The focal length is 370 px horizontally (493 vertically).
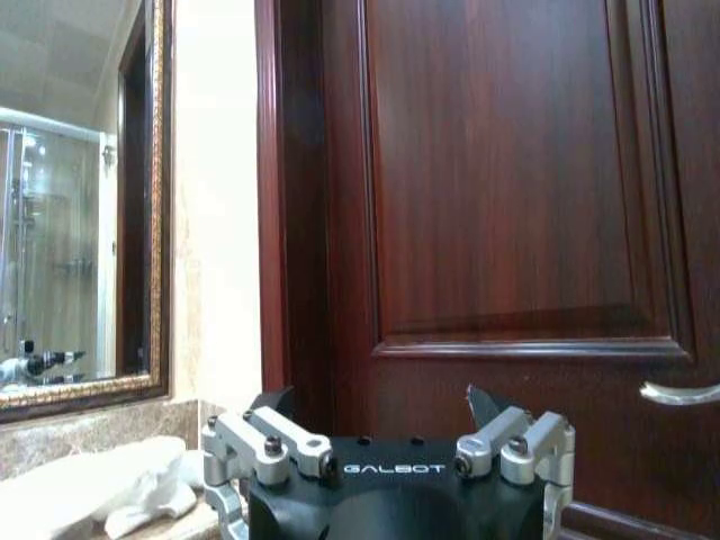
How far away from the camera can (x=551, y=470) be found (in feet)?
0.498

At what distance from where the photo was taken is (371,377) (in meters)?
0.671

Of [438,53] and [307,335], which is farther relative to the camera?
[307,335]

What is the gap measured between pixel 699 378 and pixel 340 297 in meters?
0.542

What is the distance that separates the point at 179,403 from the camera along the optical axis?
0.962m

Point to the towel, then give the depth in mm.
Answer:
(101, 486), 625 mm

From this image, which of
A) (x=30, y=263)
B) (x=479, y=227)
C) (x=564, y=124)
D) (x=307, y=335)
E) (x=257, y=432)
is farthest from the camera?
(x=30, y=263)

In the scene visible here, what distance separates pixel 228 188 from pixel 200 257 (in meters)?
0.201

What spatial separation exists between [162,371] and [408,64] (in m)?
0.816

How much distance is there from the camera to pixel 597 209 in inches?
16.41

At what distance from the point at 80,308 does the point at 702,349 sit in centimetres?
304.6

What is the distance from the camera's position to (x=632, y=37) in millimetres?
399

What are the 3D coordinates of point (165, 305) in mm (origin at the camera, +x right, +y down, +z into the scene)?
(-525, 61, 965)

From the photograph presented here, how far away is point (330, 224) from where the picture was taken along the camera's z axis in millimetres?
780

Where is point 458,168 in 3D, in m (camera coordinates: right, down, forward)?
(0.140, -0.120, 0.554)

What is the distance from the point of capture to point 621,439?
391mm

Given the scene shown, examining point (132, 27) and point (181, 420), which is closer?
point (181, 420)

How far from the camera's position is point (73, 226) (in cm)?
237.7
